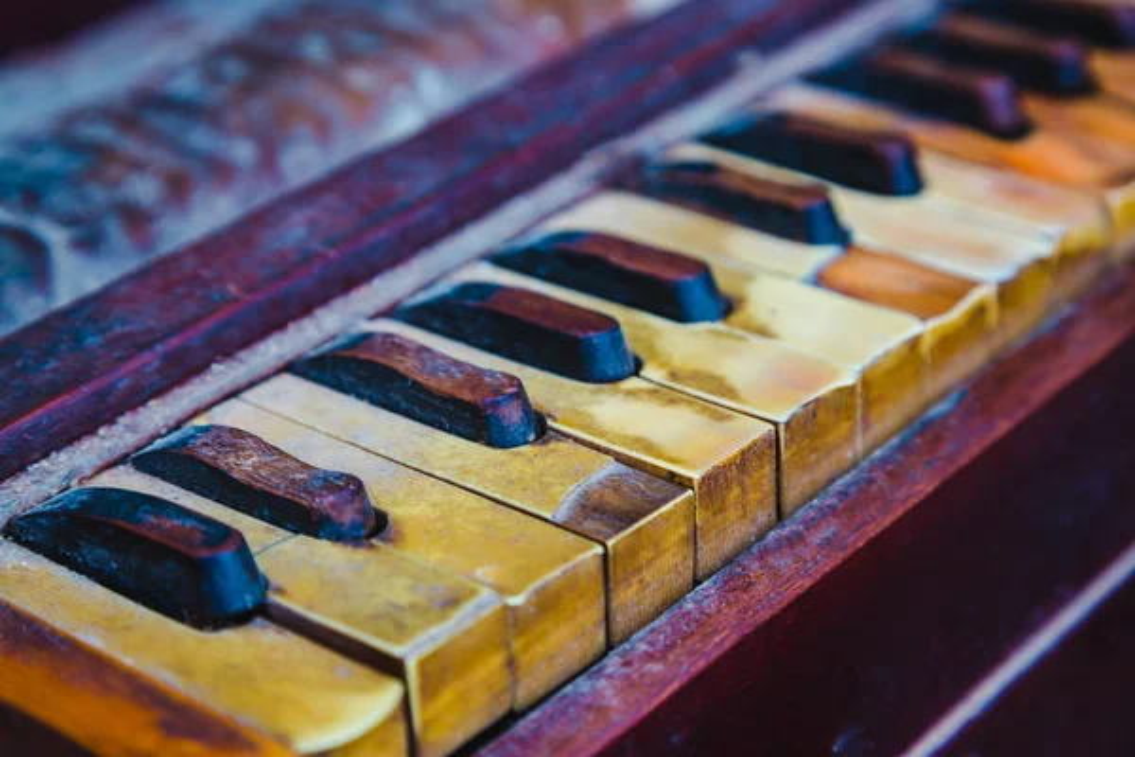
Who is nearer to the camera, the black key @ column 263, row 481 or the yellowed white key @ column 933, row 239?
Pretty sure it's the black key.
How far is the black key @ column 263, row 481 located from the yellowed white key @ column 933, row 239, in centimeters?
I get 24.8 centimeters.
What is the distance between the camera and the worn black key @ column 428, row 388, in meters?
I'd say 0.706 meters.
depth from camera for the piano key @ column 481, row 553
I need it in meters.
0.647 meters or so.
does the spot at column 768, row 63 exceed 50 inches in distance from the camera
No.
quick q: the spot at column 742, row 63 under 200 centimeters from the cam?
Yes.
